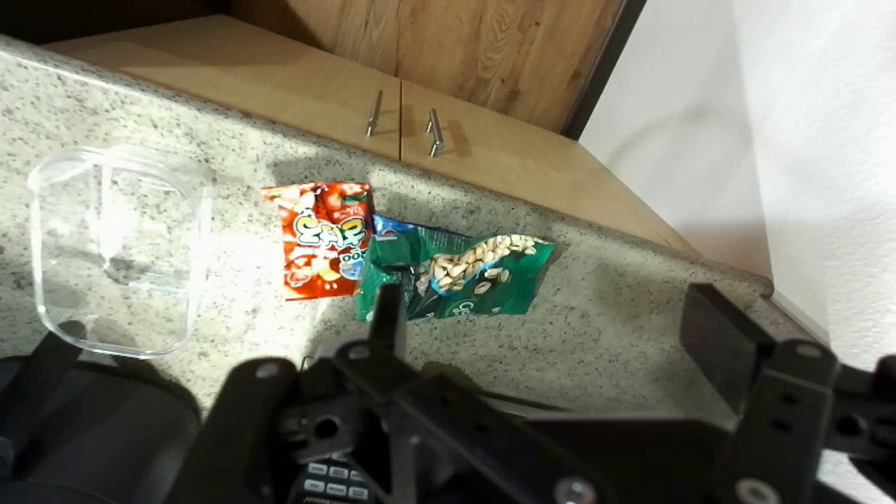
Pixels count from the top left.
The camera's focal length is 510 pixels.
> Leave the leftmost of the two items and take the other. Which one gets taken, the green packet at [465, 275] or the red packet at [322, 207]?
The green packet.
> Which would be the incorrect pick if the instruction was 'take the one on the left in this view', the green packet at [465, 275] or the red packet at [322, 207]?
The green packet.
